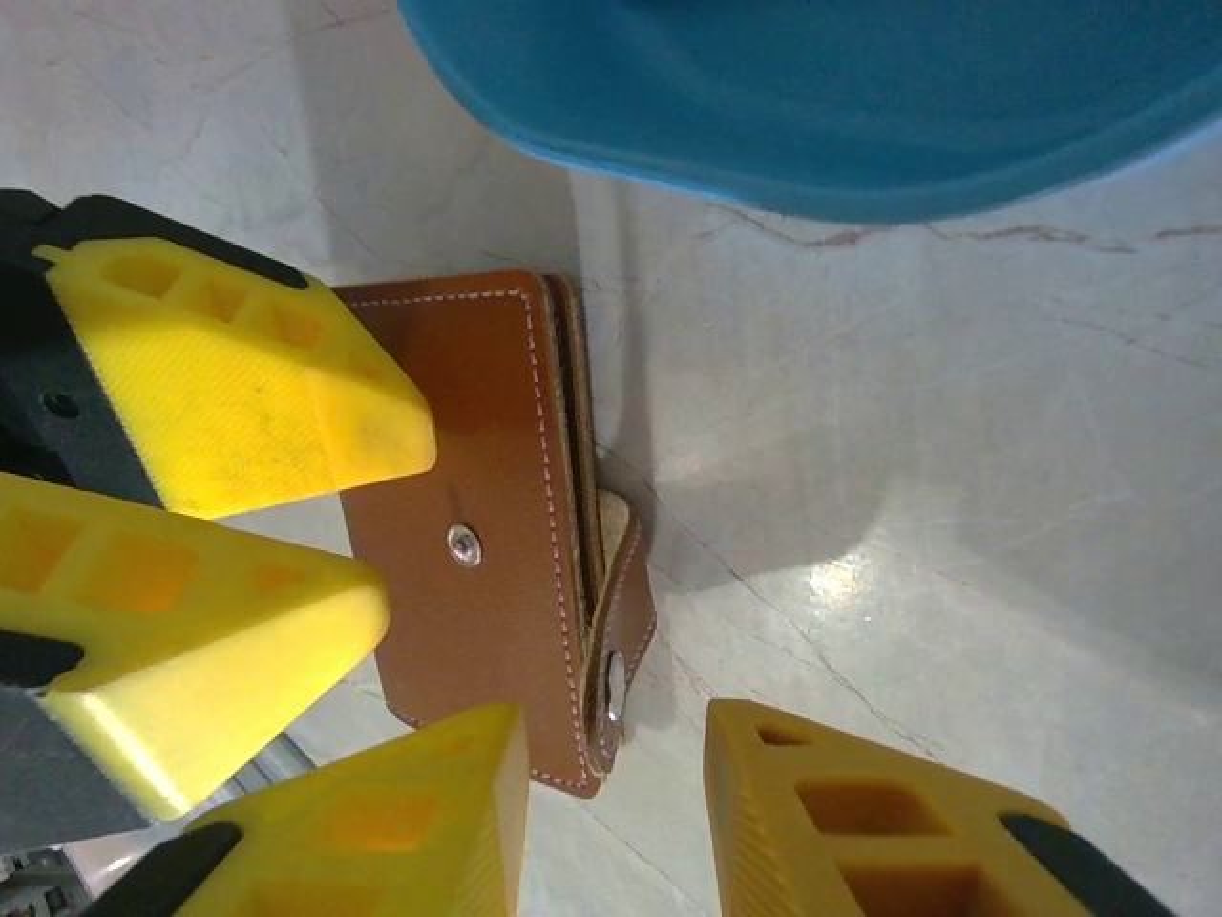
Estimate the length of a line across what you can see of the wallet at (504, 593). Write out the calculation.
Physical size ≈ 10.3 cm
Edges: (454, 278), (533, 776)
Size in the image = sqrt((533 - 454)^2 + (776 - 278)^2) = 504 px
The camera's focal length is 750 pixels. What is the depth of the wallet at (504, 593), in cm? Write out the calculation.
Distance from the camera = focal length * physical size / size in the image = 750 * 10.3 / 504 = 15.3 cm
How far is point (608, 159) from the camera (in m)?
0.075
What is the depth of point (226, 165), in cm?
21.0
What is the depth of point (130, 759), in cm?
8.6
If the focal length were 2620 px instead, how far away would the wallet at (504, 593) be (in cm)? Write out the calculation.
Distance from the camera = focal length * physical size / size in the image = 2620 * 10.3 / 504 = 53.5 cm
